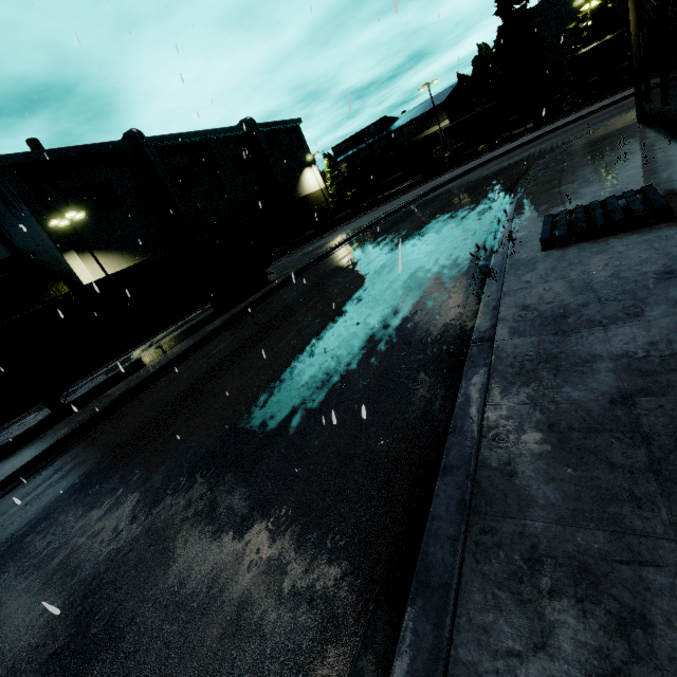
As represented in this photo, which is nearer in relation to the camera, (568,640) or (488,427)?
(568,640)

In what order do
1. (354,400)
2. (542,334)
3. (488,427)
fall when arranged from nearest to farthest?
1. (488,427)
2. (542,334)
3. (354,400)

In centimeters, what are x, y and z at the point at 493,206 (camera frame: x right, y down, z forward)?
(629, -535, 1375)

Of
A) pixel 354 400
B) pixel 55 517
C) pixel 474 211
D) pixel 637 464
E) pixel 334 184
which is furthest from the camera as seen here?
pixel 334 184

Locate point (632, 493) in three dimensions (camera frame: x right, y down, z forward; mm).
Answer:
(2124, 1121, 2449)

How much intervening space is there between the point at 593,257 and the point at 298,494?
6.12 m

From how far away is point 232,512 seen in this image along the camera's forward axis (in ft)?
14.6

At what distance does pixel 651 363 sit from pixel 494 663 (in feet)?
10.1

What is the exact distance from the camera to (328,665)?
2543mm

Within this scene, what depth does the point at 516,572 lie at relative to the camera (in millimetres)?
2324

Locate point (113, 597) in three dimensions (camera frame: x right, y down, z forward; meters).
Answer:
(-2.68, 3.09, 4.04)

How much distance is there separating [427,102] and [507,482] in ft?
215

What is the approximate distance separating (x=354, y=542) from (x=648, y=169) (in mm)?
11379

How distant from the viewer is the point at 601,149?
1323cm

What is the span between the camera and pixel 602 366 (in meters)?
3.61

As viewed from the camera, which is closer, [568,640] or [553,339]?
[568,640]

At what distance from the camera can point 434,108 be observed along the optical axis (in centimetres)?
4300

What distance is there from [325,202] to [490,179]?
41744mm

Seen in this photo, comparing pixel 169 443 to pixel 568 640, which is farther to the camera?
pixel 169 443

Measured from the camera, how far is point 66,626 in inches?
156

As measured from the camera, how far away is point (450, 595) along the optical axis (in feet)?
7.72

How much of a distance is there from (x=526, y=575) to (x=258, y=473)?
3628 millimetres

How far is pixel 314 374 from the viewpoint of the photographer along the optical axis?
7.05 meters
